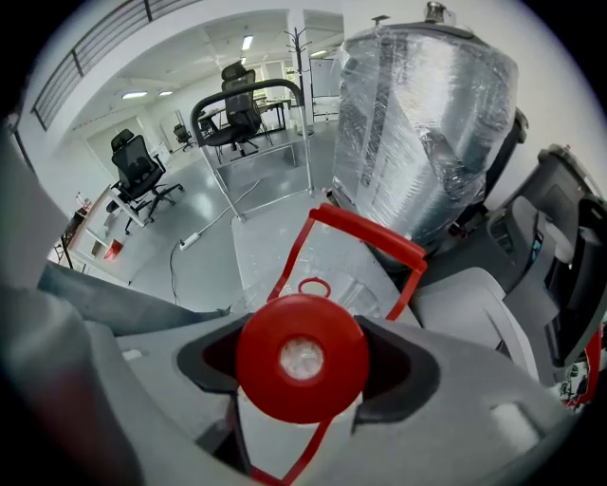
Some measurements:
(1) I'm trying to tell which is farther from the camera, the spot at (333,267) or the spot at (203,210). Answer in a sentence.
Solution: The spot at (203,210) is the farther one.
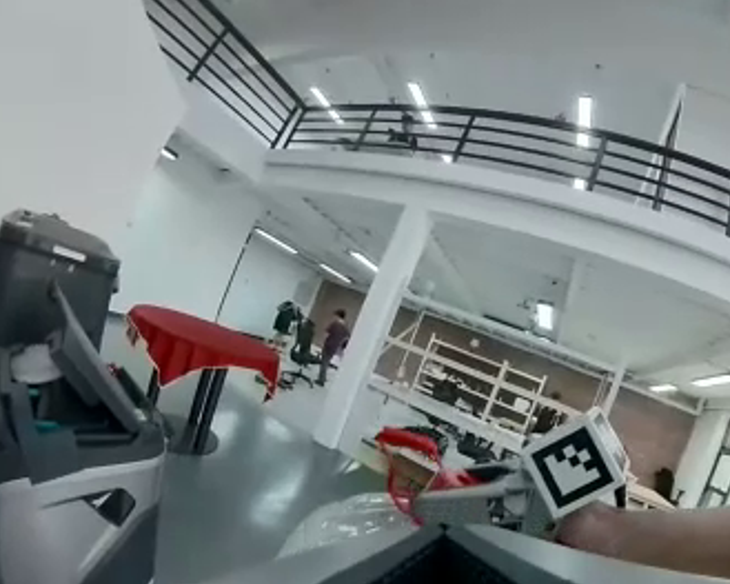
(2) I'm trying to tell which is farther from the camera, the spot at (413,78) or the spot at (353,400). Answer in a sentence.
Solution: The spot at (413,78) is the farther one.
